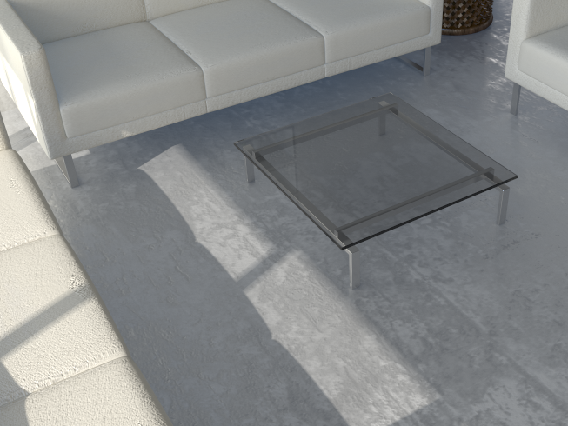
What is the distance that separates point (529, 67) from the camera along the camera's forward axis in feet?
10.3

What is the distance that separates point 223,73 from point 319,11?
2.03ft

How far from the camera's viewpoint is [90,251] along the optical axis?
2.77 meters

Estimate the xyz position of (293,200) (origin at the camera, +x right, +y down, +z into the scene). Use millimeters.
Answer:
(33, -43, 2614)

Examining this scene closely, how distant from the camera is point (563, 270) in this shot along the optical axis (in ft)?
8.26

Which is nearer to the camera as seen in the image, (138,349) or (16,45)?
(138,349)

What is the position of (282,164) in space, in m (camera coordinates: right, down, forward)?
(-0.01, -0.18, 2.80)

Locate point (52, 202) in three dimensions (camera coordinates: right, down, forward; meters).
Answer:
(-0.89, -0.04, 3.04)

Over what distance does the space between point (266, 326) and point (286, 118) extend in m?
1.32

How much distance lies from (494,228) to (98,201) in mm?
1499

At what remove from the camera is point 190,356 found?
232 cm

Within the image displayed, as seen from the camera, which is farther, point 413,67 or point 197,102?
point 413,67

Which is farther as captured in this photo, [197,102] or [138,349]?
[197,102]

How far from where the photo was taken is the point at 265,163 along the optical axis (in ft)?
9.22

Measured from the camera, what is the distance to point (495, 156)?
122 inches

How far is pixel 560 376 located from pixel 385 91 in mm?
1822

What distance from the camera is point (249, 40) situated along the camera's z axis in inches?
128

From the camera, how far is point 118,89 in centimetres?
297

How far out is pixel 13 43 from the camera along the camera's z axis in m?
2.82

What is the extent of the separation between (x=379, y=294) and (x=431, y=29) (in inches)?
63.8

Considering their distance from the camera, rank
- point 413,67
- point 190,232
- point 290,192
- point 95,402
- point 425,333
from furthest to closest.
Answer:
point 413,67, point 190,232, point 290,192, point 425,333, point 95,402

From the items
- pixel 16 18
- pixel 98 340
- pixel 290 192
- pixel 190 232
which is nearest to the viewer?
pixel 98 340

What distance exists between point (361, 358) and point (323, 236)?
601 mm
